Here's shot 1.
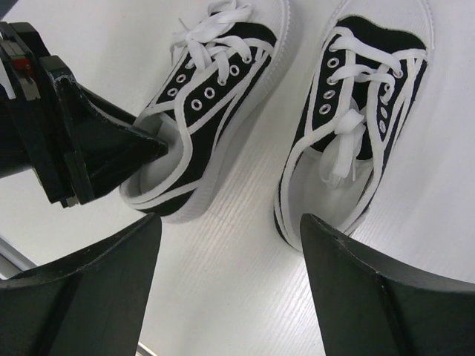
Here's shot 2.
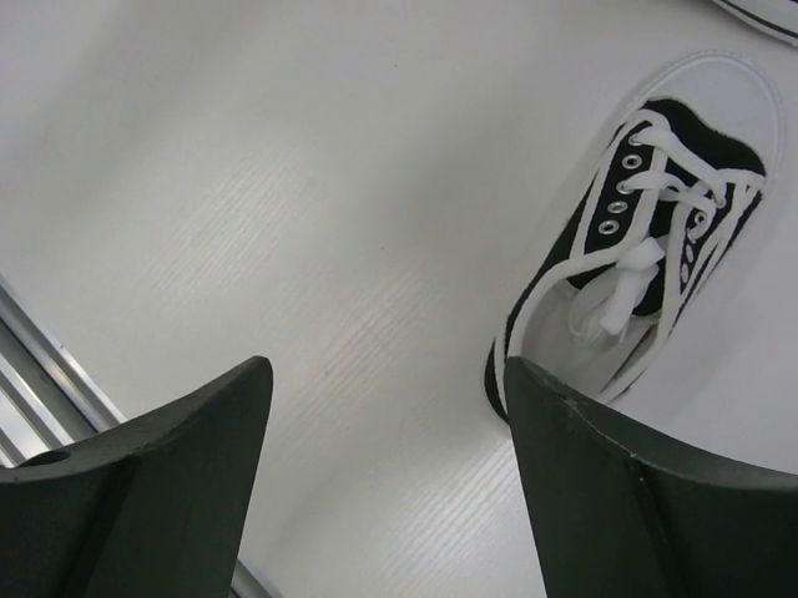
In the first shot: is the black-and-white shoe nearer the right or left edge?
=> Right.
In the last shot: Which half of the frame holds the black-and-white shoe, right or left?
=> Right.
